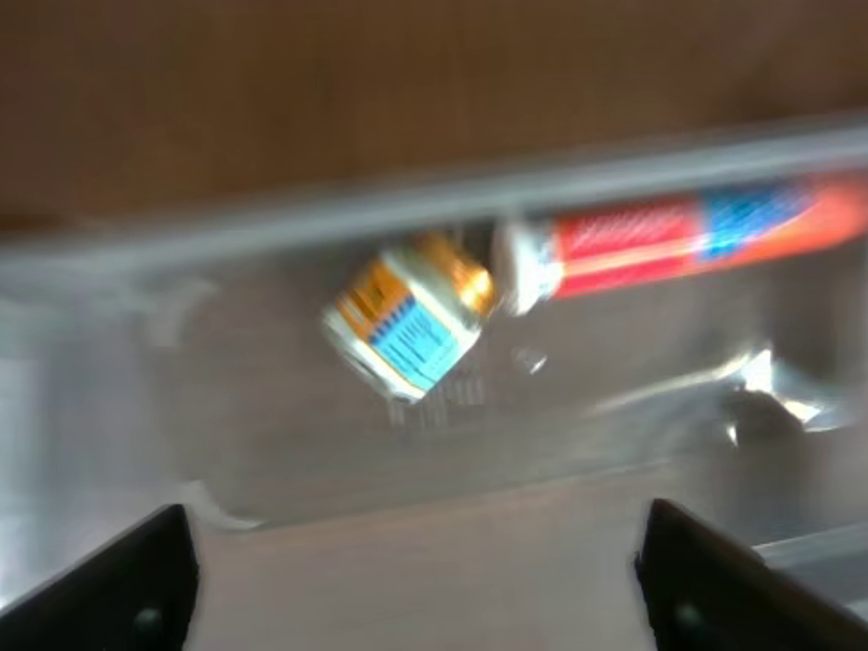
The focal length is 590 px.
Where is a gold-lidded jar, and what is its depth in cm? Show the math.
Location: (408, 316)
Endpoints: (359, 367), (471, 255)
Apparent size = √((471 - 359)² + (367 - 255)²) = 158 px
Physical size ≈ 6.1 cm
Depth = focal length · physical size / apparent size = 590 · 6.1 / 158 = 22.8 cm
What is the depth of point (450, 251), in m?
0.224
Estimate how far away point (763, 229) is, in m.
0.215
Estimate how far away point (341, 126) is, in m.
0.225
